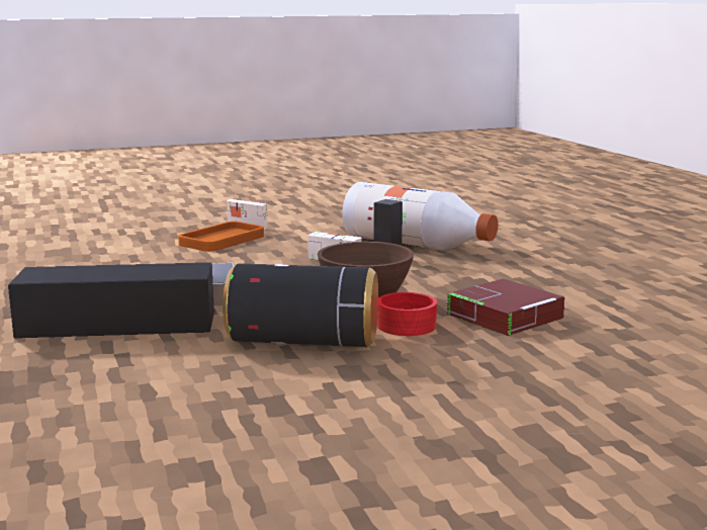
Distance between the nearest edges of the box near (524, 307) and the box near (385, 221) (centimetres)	16.5
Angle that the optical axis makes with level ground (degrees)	16
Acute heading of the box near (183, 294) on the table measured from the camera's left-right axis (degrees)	5
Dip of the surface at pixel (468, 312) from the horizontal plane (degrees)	90
